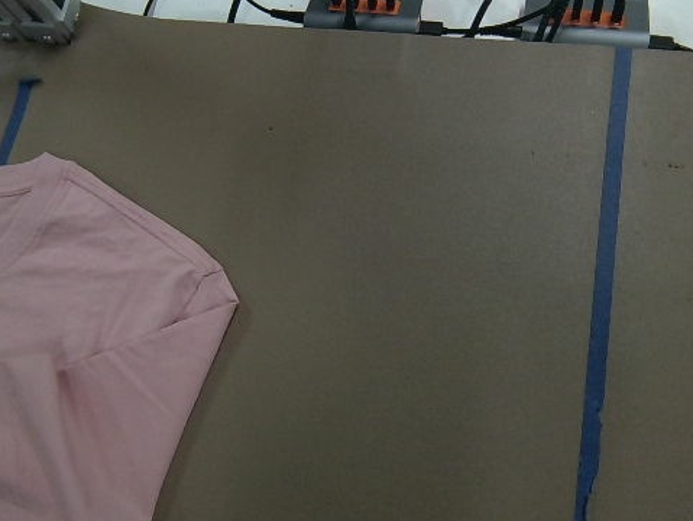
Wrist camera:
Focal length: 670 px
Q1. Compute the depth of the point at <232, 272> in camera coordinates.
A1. Around 41.3 centimeters.

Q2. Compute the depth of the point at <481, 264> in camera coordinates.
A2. Around 39.1 centimeters.

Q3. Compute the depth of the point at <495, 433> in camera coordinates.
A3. Around 36.4 centimeters.

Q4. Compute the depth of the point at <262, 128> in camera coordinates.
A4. Around 43.7 centimeters.

